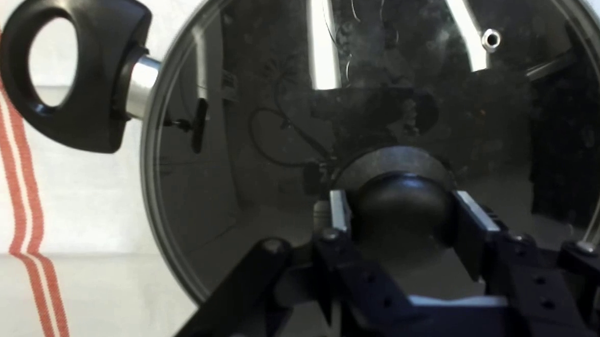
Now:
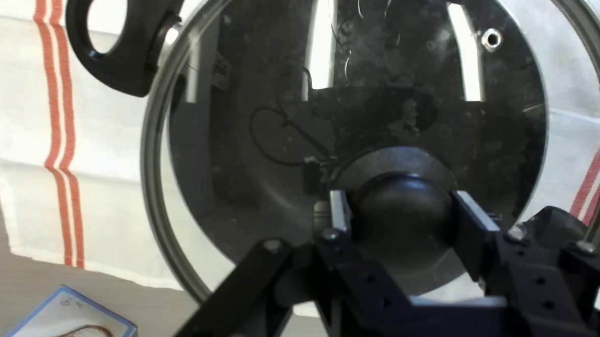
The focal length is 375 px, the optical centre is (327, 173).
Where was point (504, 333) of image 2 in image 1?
on the gripper
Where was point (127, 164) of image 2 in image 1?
[108, 233]
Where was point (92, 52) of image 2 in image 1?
[40, 106]
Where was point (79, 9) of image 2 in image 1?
[15, 53]
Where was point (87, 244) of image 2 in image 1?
[74, 335]
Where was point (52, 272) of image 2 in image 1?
out of view
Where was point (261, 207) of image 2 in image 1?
moved
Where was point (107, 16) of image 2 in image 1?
[62, 67]
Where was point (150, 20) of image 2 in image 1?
[109, 55]
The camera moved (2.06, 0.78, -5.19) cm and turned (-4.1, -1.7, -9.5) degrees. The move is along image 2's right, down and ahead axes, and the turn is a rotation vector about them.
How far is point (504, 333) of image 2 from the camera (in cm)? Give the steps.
Match in image 1: it moves with the camera, so can't triangulate
Depth by eye ≈ 8.7 cm
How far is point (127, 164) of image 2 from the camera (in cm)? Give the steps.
Match in image 1: (108, 233)
Lens distortion: small
Without the rotation = (108, 233) rotated by (4.1, 1.7, 9.5) degrees = (119, 170)
Disparity in x = 119 − 127 = -8 px, too small to triangulate
Depth by eye ≈ 39.0 cm
